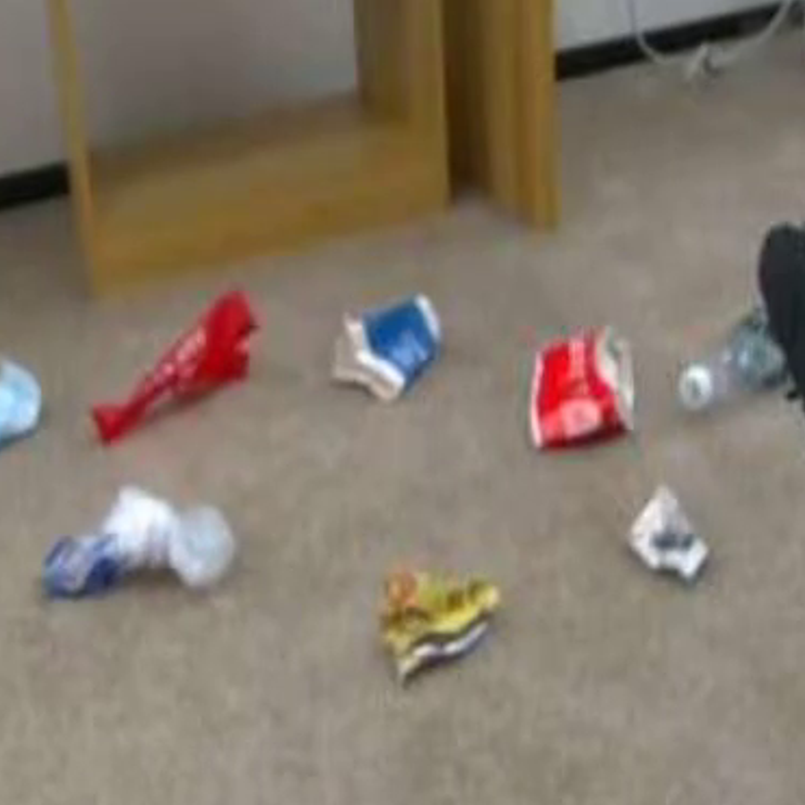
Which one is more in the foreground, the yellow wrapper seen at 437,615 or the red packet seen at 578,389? It's the yellow wrapper.
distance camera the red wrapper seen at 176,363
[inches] Depth: 48.6 in.
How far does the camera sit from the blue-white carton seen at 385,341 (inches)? Looks like 48.4 in.
